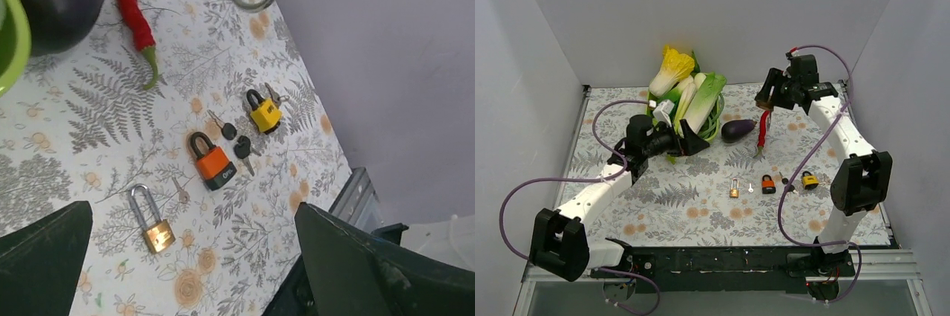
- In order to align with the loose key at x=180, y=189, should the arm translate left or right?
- Left
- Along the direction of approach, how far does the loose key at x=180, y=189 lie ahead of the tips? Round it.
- 16 cm
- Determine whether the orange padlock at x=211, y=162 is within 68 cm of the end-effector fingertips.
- Yep
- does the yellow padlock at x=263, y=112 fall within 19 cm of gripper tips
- Nope
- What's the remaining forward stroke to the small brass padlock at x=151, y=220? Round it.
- 12 cm
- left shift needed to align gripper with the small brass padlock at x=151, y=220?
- Yep
